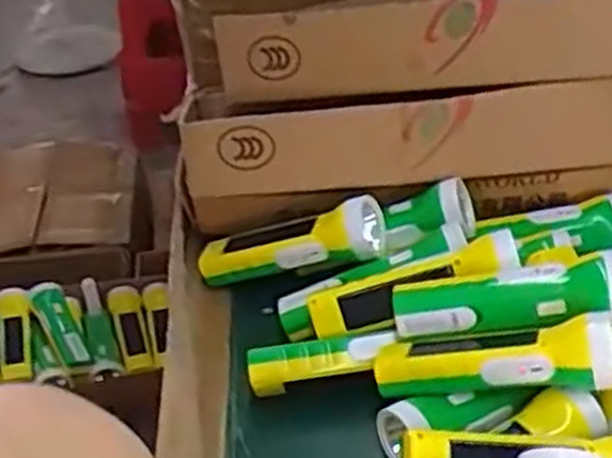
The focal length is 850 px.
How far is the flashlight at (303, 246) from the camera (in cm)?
73.5
